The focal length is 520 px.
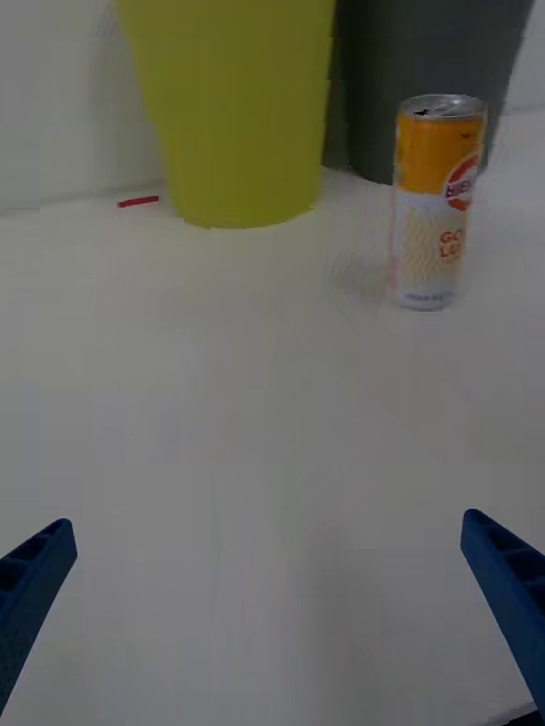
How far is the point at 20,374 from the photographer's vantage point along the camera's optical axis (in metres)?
0.360

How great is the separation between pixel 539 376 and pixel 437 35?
334 millimetres

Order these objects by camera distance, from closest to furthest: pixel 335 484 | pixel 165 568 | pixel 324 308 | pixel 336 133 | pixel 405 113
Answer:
pixel 165 568
pixel 335 484
pixel 405 113
pixel 324 308
pixel 336 133

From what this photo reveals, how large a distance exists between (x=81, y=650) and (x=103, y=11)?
559 millimetres

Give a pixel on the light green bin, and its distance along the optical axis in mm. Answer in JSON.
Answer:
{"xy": [235, 85], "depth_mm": 428}

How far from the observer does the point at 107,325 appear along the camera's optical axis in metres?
0.400

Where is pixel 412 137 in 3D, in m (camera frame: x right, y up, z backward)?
(0.083, 0.134, -0.314)

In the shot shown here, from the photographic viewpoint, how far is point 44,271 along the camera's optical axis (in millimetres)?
477

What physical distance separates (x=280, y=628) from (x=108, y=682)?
0.072 metres

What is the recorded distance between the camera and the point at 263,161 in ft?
1.556

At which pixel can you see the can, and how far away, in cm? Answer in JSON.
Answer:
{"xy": [439, 204], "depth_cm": 32.9}

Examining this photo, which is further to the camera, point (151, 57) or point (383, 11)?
point (383, 11)

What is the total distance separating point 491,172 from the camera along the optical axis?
0.584m

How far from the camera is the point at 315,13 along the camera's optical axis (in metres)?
0.425

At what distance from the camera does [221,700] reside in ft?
0.637

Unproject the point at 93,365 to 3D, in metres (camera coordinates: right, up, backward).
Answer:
(-0.124, -0.002, -0.362)

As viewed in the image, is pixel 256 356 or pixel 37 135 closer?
pixel 256 356

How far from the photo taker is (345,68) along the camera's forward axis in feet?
1.830

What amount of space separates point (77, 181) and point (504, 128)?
54.5cm
